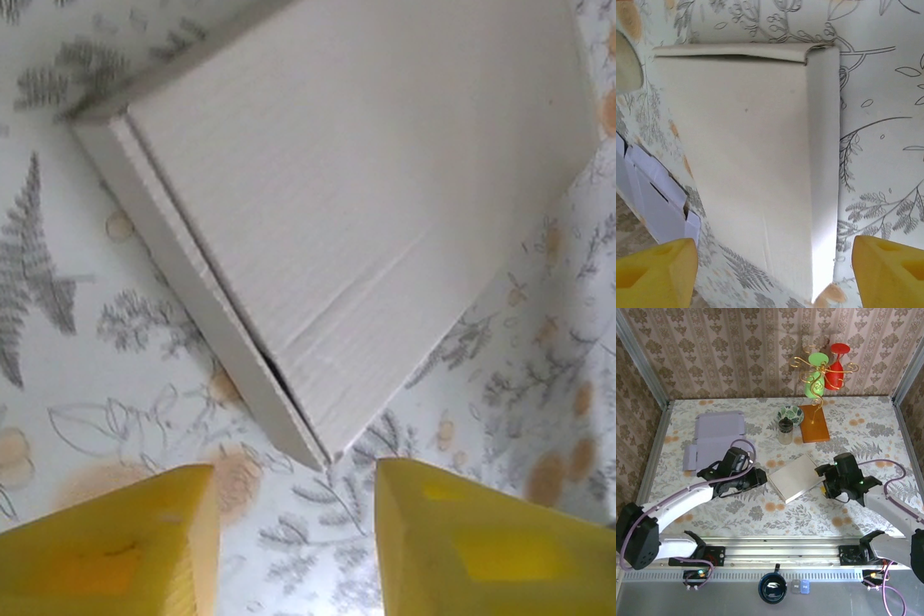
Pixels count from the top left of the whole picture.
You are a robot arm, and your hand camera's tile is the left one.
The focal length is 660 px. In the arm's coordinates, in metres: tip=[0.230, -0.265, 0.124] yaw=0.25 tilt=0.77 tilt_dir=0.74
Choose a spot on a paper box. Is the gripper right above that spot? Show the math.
Paper box: at (381, 170)
Going straight down, the gripper lands at: (36, 352)
Offset right in the image ~ 0.097 m
Offset up in the image ~ 0.046 m
Image right, in the arm's axes = (cos(yaw), sin(yaw)) = (cos(0.25), sin(0.25)) = (0.969, 0.247)
Image up, in the arm's axes = (-sin(yaw), cos(yaw)) = (-0.247, 0.969)
Move = offset right * image right + offset up * image up = 0.097 * (0.969, 0.247) + 0.046 * (-0.247, 0.969) = (0.083, 0.069) m
New position = tip + move = (0.230, -0.265) + (0.083, 0.069) = (0.313, -0.196) m
Distance to move = sqrt(0.083**2 + 0.069**2) = 0.108 m
Lined up (within 0.02 m)? 0.108 >= 0.02, so no
